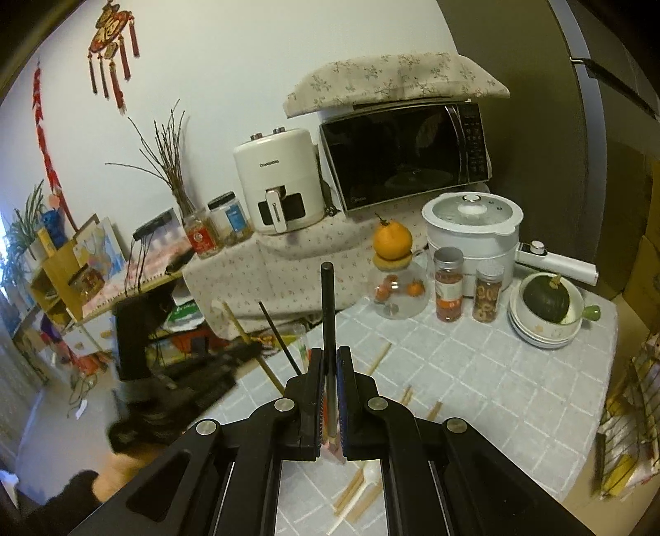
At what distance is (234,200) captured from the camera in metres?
0.707

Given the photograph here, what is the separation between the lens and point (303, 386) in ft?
0.303

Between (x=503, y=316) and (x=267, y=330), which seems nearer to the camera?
(x=503, y=316)

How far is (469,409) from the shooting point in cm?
33.2

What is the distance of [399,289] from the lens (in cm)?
52.1

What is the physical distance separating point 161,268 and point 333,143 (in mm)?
723

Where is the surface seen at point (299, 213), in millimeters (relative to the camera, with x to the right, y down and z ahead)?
(-91, -216, 695)

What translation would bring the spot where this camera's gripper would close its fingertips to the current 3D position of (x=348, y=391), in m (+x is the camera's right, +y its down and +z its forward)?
(0.005, 0.000, -0.043)

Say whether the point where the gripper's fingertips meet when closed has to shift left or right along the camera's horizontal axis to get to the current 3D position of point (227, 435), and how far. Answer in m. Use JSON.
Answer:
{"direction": "left", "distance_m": 0.035}

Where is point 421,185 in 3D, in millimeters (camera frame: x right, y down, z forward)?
(240, -278, 610)

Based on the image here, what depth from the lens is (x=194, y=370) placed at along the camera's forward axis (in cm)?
22.5

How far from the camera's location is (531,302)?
1.148 ft

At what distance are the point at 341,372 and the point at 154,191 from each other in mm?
1129

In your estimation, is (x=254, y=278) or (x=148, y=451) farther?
(x=254, y=278)

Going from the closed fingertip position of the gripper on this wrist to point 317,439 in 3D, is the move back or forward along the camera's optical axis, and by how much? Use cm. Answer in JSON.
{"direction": "back", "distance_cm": 6.0}

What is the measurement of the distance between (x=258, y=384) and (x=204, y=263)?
0.454 metres

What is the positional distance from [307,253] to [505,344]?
1.893 ft

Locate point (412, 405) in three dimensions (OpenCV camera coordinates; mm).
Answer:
(133, 192, 374)

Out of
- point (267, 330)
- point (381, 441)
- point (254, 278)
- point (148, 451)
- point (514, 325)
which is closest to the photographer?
point (381, 441)

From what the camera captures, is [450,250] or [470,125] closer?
[450,250]

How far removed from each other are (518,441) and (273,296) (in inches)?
29.52

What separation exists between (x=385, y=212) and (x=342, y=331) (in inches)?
14.21

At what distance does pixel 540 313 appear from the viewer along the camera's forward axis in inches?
13.02

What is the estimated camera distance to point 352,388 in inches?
3.49

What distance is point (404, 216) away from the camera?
2.292ft

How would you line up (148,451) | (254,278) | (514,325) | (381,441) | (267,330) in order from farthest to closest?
(267,330)
(254,278)
(514,325)
(148,451)
(381,441)

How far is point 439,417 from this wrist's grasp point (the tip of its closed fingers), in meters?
0.318
